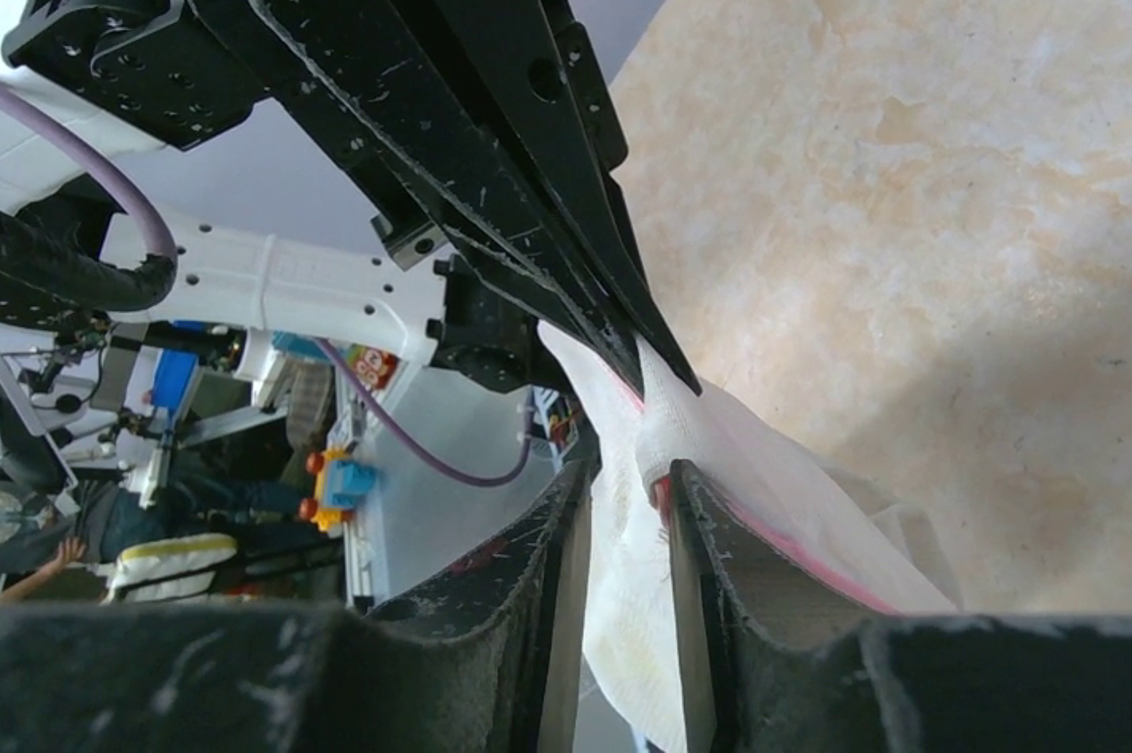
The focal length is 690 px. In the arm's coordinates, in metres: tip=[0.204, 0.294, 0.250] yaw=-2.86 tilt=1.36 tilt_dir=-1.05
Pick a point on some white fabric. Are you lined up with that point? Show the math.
White fabric: pixel (740, 436)
Going straight down, the gripper lands at: (1041, 561)
Error right in the image ≈ -0.002 m
Error up in the image ≈ 0.016 m
Image right, in the arm's axes = (cos(yaw), sin(yaw)) = (cos(-2.86), sin(-2.86)) = (-0.961, -0.278)
Image up, in the arm's axes = (-sin(yaw), cos(yaw)) = (0.278, -0.961)
Move = error right * image right + error up * image up = -0.002 * (-0.961, -0.278) + 0.016 * (0.278, -0.961) = (0.006, -0.015) m
Goal = tip + move = (0.204, 0.294) + (0.006, -0.015) = (0.210, 0.279) m
Length of the move = sqrt(0.006^2 + (-0.015)^2) = 0.016 m
Lined up (within 0.02 m)? 0.016 < 0.02, so yes
